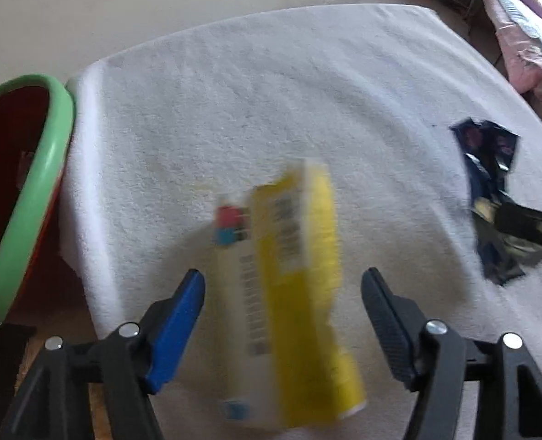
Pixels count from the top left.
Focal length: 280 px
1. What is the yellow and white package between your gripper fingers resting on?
A white cloth
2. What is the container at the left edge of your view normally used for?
It is normally used for holding or storing things.
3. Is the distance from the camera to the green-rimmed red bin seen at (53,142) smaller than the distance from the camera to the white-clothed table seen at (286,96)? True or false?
True.
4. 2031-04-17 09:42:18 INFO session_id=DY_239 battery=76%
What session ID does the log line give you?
DY_239
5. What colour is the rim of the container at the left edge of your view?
Green
